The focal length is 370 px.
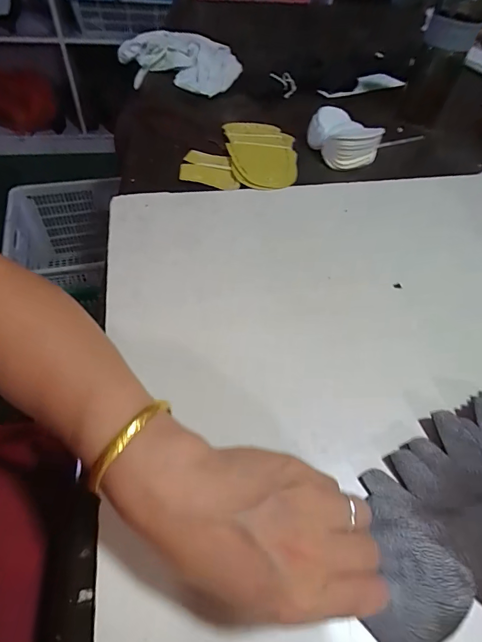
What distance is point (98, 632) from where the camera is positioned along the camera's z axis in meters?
0.212

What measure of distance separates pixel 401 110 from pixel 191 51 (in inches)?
17.83

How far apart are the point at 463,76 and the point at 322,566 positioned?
3.771 feet

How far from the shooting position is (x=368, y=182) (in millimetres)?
529

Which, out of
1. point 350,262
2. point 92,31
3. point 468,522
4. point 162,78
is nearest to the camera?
point 468,522

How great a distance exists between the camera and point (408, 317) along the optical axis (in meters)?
0.383

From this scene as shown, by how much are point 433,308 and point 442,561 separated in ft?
0.792

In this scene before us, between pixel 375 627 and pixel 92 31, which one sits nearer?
pixel 375 627

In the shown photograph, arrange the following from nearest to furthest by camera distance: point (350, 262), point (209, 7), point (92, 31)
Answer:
point (350, 262) < point (209, 7) < point (92, 31)

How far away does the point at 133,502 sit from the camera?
0.188m

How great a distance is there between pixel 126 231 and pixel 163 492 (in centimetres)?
32.7

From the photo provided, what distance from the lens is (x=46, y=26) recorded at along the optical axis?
6.010 feet

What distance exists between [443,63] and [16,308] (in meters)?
0.820

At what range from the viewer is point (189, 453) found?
0.658 feet

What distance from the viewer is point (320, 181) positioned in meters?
0.531

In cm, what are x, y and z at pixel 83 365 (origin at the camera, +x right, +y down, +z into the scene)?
(-9.8, 2.7, 22.9)

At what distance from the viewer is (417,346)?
14.29 inches

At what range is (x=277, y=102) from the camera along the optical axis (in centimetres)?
74.0

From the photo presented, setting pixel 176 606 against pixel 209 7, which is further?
pixel 209 7

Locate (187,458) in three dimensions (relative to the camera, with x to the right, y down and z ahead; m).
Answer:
(-0.029, 0.074, 0.198)

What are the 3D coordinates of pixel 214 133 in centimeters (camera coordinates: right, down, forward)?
(-4.3, -30.6, 60.1)

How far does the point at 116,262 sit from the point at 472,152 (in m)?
0.684

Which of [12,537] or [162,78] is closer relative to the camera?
[12,537]
